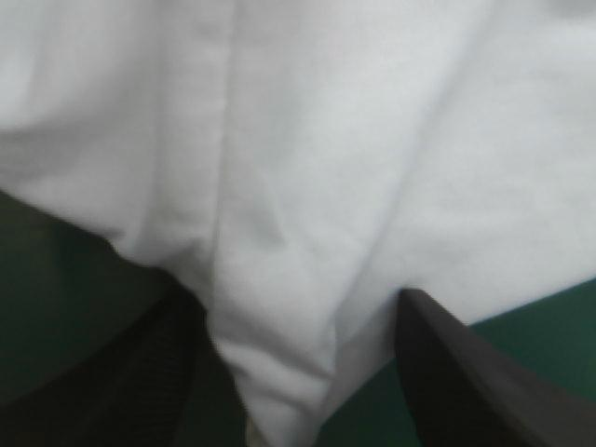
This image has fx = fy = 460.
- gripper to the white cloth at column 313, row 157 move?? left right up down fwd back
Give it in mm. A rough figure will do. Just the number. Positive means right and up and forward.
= [2, 48, -15]
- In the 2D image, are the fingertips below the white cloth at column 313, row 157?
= yes
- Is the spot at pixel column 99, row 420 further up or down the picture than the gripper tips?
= down
